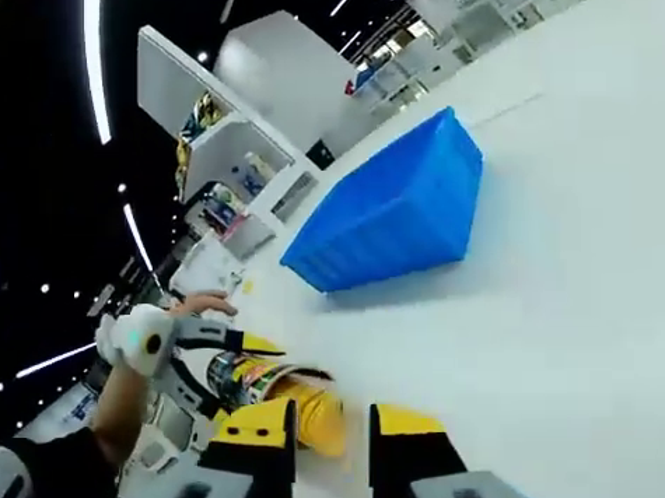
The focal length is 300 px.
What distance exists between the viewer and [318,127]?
2.85m

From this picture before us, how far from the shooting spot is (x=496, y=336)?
148 mm

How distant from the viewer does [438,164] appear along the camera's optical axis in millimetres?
217

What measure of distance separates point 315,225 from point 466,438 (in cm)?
32.8

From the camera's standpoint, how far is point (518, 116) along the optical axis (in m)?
0.30

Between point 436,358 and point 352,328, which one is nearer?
point 436,358

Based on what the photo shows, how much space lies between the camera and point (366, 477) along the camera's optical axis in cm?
13.9

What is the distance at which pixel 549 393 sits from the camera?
0.320 ft

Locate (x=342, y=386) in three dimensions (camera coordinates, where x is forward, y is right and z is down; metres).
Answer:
(0.225, 0.008, 0.114)

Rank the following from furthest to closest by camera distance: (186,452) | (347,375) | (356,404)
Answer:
(186,452) → (347,375) → (356,404)

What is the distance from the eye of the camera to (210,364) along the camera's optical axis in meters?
0.32

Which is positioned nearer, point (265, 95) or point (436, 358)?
point (436, 358)

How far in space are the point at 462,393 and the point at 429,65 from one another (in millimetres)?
2585

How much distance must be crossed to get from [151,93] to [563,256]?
6.691 ft

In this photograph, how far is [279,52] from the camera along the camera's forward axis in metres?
2.70

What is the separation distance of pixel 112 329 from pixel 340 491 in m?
0.28

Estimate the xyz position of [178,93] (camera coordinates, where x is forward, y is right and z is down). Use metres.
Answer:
(1.295, -0.843, -0.865)

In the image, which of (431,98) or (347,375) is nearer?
(347,375)

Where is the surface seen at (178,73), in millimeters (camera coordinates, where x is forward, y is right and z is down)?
(1166, -789, -910)

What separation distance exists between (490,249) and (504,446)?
0.477 feet

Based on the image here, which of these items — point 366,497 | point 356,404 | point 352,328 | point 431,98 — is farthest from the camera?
point 431,98

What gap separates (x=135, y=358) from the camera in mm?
237

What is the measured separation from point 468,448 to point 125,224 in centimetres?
590.7
